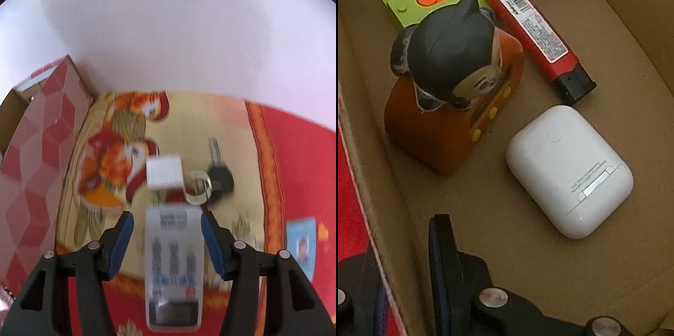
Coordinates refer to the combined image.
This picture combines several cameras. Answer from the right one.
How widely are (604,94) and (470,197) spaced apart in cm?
9.7

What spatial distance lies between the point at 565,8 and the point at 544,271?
0.16 meters

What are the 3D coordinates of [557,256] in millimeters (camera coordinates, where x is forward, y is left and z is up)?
(175, -26, -42)

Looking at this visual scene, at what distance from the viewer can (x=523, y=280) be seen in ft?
0.56

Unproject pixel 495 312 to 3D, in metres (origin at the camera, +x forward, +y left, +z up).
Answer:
(0.078, 0.001, -0.032)

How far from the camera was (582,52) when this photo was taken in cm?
21.3

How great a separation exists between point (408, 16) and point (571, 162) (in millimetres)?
118

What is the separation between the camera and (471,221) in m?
0.17

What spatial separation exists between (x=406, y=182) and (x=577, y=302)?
0.336 ft

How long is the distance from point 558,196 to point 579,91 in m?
0.06

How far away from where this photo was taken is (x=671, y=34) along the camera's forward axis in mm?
194

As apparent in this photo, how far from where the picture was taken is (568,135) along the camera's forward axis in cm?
16.7

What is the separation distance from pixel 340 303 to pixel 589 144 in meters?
0.13

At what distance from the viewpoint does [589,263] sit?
0.579 ft

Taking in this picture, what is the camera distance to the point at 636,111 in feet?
0.68

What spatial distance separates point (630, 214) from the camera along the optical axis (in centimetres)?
18.7

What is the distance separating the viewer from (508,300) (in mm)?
82

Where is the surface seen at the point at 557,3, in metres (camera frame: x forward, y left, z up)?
(0.223, -0.038, 0.103)
